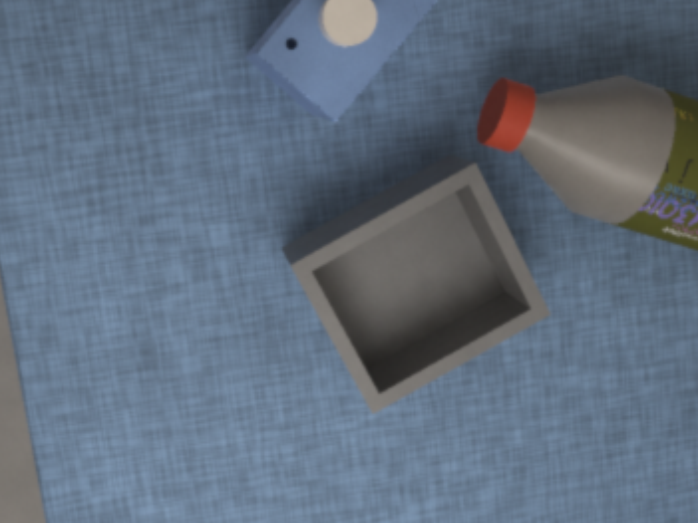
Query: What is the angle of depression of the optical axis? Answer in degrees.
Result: 75°
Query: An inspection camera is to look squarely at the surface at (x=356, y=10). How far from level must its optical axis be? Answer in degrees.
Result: 90°
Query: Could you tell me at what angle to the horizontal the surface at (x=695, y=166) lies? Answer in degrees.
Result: 4°
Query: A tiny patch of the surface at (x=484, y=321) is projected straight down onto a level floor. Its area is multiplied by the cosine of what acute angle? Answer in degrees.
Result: 90°
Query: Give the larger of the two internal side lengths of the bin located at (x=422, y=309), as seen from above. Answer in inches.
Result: 3 inches
